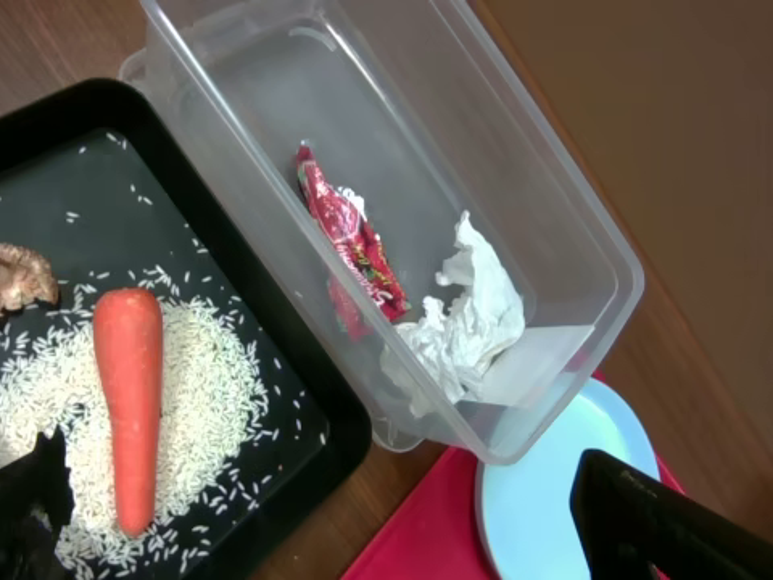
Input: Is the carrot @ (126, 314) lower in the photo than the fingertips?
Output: no
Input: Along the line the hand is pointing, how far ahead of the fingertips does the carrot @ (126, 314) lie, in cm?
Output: 17.0
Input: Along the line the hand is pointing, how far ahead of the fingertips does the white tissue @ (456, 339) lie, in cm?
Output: 21.6
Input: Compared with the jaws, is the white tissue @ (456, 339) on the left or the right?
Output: right
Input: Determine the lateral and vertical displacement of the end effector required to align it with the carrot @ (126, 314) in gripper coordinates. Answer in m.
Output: 0.103 to the left, 0.060 down
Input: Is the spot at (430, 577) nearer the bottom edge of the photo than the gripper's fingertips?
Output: yes
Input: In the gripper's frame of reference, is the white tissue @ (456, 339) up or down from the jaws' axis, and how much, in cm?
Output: 10.2 down
